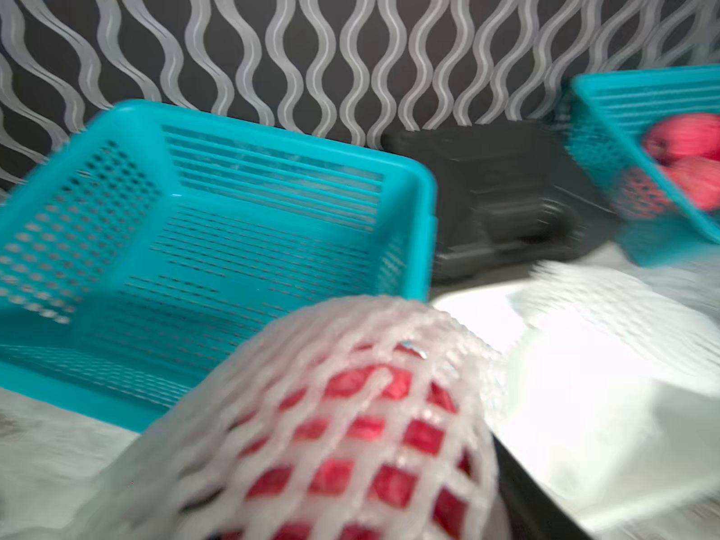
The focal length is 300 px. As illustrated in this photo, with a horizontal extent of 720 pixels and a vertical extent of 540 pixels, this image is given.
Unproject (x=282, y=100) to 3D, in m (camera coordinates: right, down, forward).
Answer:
(-0.093, -0.191, 0.354)

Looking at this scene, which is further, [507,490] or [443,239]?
[443,239]

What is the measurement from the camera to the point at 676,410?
0.269 m

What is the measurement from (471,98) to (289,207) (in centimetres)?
27.9

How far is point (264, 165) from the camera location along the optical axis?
1.111 ft

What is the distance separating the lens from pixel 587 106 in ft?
1.228

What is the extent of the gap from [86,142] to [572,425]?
0.479 meters

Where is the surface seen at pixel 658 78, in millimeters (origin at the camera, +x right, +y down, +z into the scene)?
(408, -246, 405)

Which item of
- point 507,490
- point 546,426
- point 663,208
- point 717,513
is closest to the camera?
point 507,490

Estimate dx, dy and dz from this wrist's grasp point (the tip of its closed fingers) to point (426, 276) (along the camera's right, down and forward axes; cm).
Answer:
(5.5, -4.2, 15.2)

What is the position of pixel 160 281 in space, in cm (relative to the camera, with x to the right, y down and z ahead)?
(-21.9, 1.1, 33.1)

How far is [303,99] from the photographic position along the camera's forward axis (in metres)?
0.355

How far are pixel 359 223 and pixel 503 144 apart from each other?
0.667 feet

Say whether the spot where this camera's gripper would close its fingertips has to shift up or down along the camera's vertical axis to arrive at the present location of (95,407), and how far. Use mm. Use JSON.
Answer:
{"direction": "down", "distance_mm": 30}

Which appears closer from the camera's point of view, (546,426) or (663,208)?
(546,426)

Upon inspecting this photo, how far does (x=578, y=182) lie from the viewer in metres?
0.348

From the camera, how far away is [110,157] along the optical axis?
305 millimetres

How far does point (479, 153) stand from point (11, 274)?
0.468 m

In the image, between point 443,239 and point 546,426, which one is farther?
point 443,239

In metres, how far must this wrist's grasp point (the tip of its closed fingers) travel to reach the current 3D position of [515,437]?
0.182

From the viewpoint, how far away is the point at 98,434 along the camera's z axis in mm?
268

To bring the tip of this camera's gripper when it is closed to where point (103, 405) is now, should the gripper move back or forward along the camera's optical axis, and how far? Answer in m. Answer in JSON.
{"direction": "forward", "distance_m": 0.086}

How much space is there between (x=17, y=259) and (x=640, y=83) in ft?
2.374

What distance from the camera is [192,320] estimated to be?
1.031ft

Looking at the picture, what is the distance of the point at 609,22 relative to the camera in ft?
1.161

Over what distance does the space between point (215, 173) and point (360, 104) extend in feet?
0.636

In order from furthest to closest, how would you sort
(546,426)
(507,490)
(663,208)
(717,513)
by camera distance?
(663,208), (717,513), (546,426), (507,490)
